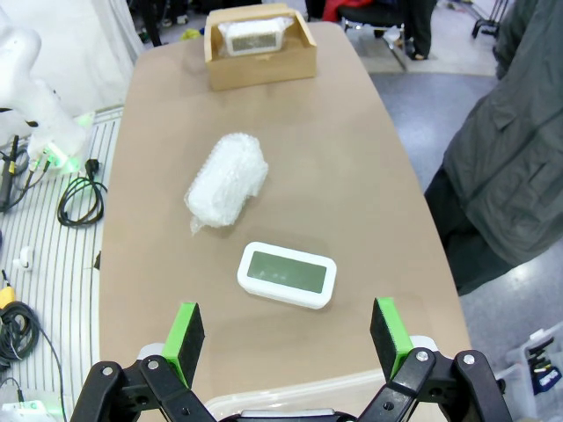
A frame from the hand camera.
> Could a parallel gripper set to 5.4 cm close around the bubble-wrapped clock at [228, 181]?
No.
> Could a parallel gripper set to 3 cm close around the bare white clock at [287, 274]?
No.
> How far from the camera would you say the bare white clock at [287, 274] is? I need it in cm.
Around 44.4 cm.
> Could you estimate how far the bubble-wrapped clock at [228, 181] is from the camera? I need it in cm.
Around 48.1 cm.
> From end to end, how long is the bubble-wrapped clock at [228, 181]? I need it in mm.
Around 183 mm.
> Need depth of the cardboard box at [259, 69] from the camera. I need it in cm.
Around 65.3 cm.
